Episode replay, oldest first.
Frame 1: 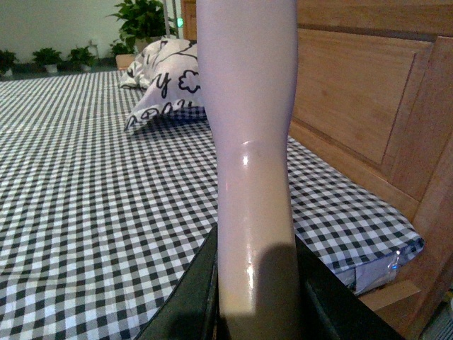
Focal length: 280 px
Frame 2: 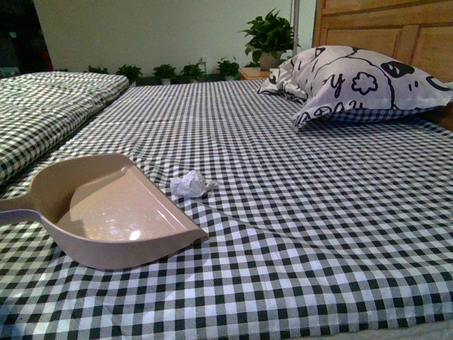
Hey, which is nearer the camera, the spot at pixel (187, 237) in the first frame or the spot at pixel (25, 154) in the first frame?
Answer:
The nearer one is the spot at pixel (187, 237) in the first frame.
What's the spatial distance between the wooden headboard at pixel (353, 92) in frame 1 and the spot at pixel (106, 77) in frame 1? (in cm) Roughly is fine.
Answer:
I get 116 cm.
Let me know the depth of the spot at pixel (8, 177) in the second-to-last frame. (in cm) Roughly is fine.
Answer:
It's about 55 cm away.
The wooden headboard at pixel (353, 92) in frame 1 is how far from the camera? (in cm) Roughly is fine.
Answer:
Maybe 51 cm.
